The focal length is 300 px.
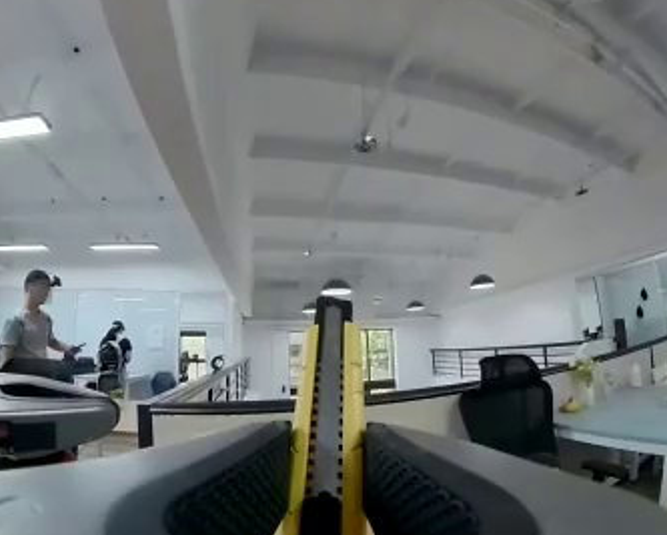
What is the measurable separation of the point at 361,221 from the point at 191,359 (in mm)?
4314

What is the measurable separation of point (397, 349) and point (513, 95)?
602.2cm

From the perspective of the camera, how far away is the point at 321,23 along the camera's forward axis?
2.072 m

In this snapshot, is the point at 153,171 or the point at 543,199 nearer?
the point at 153,171

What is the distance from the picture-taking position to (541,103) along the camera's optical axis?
9.235ft

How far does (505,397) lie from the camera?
4.036 ft

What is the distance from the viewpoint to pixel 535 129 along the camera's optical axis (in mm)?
2996

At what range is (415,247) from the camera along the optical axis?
6.927 metres

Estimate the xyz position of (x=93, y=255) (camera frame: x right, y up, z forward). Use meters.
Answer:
(-4.804, 0.293, 5.191)

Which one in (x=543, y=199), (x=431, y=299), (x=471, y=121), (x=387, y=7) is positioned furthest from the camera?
(x=431, y=299)

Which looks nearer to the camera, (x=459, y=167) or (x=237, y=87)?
(x=237, y=87)

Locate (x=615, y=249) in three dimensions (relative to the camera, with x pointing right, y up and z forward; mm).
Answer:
(4808, 371, 4090)

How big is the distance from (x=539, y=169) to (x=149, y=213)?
6.715m

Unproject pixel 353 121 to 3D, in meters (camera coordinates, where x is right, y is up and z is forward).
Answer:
(0.230, 1.703, 3.370)

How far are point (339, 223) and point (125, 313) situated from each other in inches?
176.24

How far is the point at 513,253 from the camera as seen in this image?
19.736 ft

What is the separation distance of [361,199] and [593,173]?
401.8 cm

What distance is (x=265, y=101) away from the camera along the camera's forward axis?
9.733 ft

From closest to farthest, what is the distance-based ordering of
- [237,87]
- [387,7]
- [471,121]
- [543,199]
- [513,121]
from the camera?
[387,7] → [237,87] → [513,121] → [471,121] → [543,199]

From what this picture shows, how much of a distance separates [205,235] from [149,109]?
4.631 ft

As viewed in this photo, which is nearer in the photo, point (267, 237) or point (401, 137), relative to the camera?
point (401, 137)

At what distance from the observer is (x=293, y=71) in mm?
2369

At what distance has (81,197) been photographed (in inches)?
164.21
